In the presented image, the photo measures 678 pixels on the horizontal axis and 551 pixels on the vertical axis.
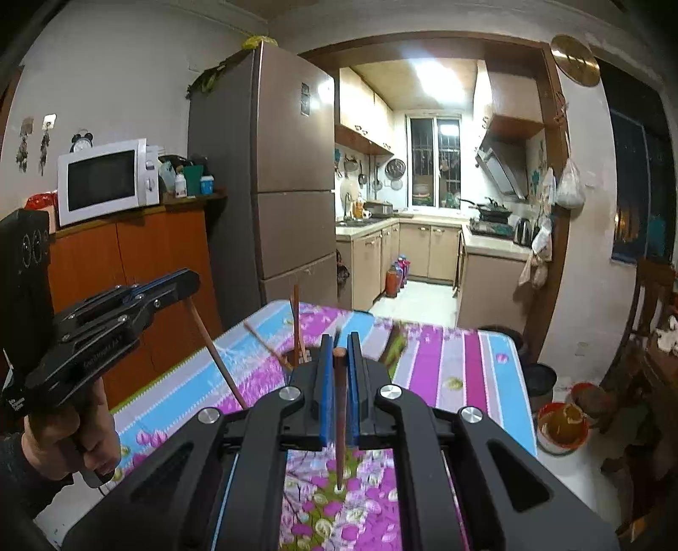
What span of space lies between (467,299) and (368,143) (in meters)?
1.951

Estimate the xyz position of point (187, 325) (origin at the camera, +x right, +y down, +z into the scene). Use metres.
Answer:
(-0.659, 0.195, 0.970)

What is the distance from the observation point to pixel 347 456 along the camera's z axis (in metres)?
0.334

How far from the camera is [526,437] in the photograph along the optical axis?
30.3 centimetres

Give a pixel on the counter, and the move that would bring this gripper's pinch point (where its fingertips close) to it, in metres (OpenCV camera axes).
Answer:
(494, 245), offset (1.069, -0.277, 1.437)

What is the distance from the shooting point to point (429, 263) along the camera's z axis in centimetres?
311.7

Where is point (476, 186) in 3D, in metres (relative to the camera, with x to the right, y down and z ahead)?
(1.791, -1.235, 2.942)

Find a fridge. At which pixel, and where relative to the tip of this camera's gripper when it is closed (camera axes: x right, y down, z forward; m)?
[288,161], offset (-0.223, -0.549, 0.899)

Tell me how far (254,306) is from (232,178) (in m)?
0.569

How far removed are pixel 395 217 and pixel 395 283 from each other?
0.892m

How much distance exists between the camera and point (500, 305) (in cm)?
152.1

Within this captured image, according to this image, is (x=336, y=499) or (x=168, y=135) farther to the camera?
(x=168, y=135)

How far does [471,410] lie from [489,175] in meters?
3.492

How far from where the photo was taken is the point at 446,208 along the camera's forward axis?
3.343m

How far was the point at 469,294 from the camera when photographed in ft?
5.234

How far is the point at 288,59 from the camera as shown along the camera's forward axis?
0.845 m

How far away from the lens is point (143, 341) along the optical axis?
77.1cm

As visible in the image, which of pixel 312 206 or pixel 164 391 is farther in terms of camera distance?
pixel 312 206

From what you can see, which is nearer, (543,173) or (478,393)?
(478,393)
